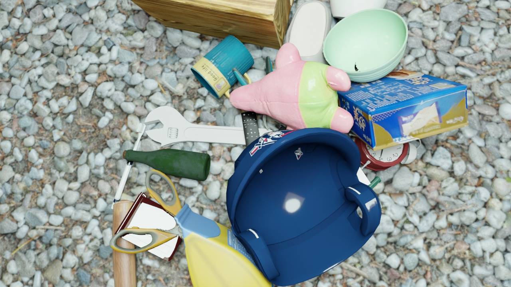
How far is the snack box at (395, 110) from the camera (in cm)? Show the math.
Edges: (353, 119), (466, 88)
True size across the line of sight ≈ 20.6 cm
Size in the image = √((466 - 353)² + (119 - 88)²) = 117 px
Focal length ≈ 370 px
Depth = focal length · true size / size in the image = 370 · 20.6 / 117 = 65.1 cm
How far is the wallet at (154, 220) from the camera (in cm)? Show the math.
Edges: (127, 212), (177, 247)
True size across the line of sight ≈ 11.7 cm
Size in the image = √((177 - 127)² + (247 - 212)²) = 61 px
Depth = focal length · true size / size in the image = 370 · 11.7 / 61 = 71.0 cm
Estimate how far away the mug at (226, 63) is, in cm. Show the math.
Edges: (205, 87), (248, 50)
True size across the line of sight ≈ 11.8 cm
Size in the image = √((248 - 205)² + (87 - 50)²) = 57 px
Depth = focal length · true size / size in the image = 370 · 11.8 / 57 = 76.6 cm
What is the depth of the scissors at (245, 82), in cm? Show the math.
Edges: (233, 69), (285, 129)
True size across the line of sight ≈ 15.8 cm
Size in the image = √((285 - 233)² + (129 - 69)²) = 79 px
Depth = focal length · true size / size in the image = 370 · 15.8 / 79 = 74.0 cm
